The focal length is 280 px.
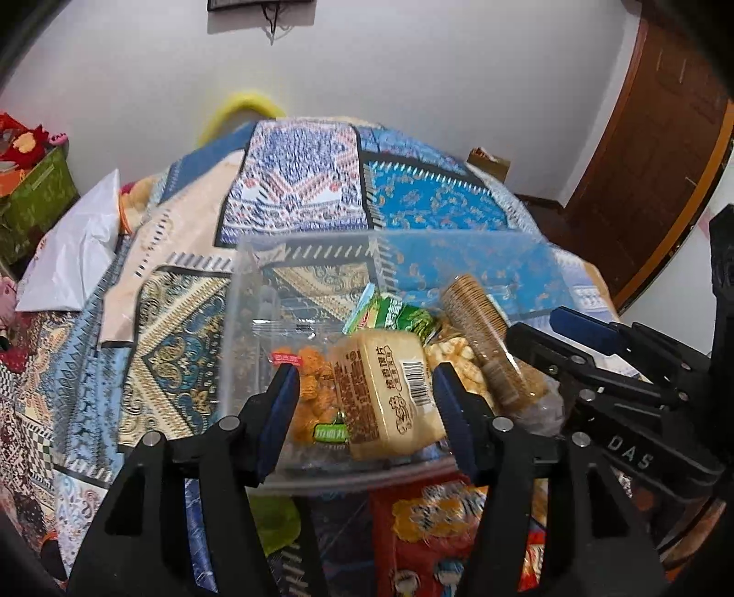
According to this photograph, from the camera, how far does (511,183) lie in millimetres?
1557

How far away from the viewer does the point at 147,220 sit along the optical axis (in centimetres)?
30.8

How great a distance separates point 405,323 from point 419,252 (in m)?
0.104

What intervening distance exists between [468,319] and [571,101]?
6.160 feet

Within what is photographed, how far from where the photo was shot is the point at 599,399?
0.068m

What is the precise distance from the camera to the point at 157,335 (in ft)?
0.684

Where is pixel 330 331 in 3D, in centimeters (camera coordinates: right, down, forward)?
(-3.0, 2.8, 22.5)

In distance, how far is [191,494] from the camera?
5.43 inches

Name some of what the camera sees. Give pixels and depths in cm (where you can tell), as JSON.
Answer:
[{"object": "white pillow", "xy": [74, 248]}, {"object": "red snack bag", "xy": [431, 519], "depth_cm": 11.7}, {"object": "clear plastic bin", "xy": [248, 294]}, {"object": "green snack bag", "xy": [395, 315], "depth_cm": 20.2}, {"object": "wooden door", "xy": [652, 138]}, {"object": "tan cake pack", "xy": [390, 391], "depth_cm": 14.5}]

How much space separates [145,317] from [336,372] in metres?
0.197

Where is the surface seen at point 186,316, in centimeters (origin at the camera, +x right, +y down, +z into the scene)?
(-17.0, 1.8, 22.6)

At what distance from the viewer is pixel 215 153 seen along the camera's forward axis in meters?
0.387

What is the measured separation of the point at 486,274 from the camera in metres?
0.280

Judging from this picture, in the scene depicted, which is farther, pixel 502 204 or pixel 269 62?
pixel 269 62

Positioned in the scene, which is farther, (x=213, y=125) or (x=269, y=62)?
(x=213, y=125)

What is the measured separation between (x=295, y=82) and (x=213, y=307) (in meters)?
1.082

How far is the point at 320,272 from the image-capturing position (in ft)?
0.859

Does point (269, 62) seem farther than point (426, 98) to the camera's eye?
No
